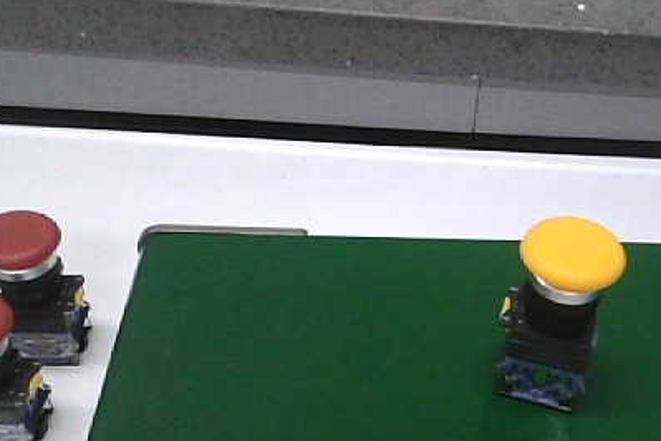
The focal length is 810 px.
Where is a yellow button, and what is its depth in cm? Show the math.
Position in the image: (574, 252)
Edge pixels: (521, 253), (625, 253)
Size in the image = 625 - 521 = 104 px
True size ≈ 3.8 cm
Distance = focal length * true size / size in the image = 810 * 3.8 / 104 = 29.6 cm
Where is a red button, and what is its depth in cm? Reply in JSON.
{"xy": [17, 239], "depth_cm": 37.0}
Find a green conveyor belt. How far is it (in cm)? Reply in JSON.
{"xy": [285, 365], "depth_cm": 34.2}
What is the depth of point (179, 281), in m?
0.371
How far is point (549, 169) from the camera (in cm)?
57.6
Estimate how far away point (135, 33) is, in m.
0.516
